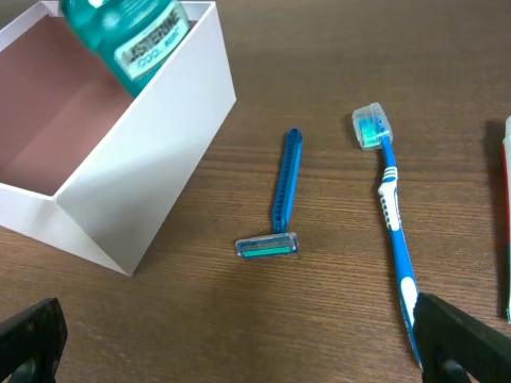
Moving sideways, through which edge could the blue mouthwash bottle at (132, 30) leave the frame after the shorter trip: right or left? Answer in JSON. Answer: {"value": "left"}
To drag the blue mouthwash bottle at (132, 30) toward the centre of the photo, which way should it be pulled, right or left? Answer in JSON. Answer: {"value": "right"}
